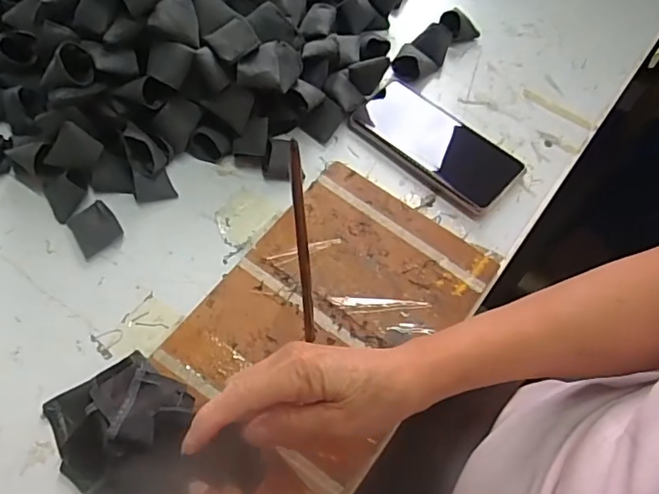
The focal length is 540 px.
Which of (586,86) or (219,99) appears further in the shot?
(586,86)

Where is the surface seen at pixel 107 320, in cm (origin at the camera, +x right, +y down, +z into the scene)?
(-18.4, 6.1, 43.9)

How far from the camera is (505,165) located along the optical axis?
52.1 cm

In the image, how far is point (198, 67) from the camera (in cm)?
47.6

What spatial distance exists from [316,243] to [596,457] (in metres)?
0.262

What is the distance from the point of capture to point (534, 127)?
55.5 cm

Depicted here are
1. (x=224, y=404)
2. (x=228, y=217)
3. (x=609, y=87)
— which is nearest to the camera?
(x=224, y=404)

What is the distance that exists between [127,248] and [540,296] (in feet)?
1.107

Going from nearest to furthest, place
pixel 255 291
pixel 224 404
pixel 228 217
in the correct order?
pixel 224 404 < pixel 255 291 < pixel 228 217

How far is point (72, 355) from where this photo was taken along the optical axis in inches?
16.66

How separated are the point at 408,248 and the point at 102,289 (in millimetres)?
264

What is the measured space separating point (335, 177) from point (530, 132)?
20.7 centimetres

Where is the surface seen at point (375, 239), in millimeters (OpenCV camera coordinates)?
(40, -5, 473)

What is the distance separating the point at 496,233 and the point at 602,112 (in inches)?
7.47

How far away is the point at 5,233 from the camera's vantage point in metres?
0.474

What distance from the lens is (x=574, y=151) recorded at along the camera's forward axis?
54.4 cm

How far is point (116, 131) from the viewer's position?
49.5 centimetres

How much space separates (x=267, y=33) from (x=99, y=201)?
20.7 centimetres

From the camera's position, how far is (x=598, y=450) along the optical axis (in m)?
0.312

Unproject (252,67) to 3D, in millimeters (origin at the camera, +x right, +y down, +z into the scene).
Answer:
(-66, -151, 472)

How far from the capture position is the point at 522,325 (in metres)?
0.332

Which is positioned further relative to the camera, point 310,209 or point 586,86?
point 586,86

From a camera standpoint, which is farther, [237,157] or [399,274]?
[237,157]
